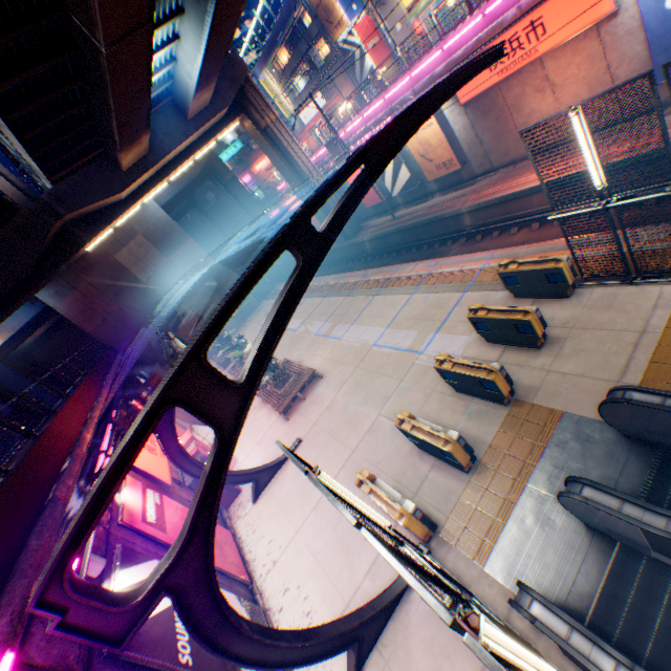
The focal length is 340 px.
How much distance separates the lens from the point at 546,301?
1040 cm

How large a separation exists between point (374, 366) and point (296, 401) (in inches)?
184

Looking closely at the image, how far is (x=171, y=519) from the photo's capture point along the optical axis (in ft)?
32.6

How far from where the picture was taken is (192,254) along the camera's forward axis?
32156mm

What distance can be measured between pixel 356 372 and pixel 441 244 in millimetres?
10832

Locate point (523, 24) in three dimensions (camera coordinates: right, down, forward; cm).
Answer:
(762, -1259, 1359)

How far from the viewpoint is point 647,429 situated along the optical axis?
20.1ft

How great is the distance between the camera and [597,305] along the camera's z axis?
9148mm

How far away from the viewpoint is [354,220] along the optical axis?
96.0 feet

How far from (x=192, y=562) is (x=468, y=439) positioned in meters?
6.89

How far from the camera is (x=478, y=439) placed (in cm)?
871

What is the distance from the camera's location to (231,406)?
17.0ft

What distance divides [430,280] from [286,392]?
8697 millimetres

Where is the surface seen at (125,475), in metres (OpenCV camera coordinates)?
(-2.81, 1.87, 4.48)

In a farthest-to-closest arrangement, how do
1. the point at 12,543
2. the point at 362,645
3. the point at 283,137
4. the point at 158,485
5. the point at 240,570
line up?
the point at 283,137 → the point at 158,485 → the point at 240,570 → the point at 362,645 → the point at 12,543

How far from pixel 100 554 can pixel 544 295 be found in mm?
13191

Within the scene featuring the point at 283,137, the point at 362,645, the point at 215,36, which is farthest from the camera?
the point at 283,137

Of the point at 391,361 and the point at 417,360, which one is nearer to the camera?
the point at 417,360

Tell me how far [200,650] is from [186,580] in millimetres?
2684

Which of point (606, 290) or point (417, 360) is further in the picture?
point (417, 360)

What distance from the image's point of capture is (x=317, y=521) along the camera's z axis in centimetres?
1035

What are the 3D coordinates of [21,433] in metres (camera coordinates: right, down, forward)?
(-9.31, 2.91, 9.95)

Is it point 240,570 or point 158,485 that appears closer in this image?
point 240,570
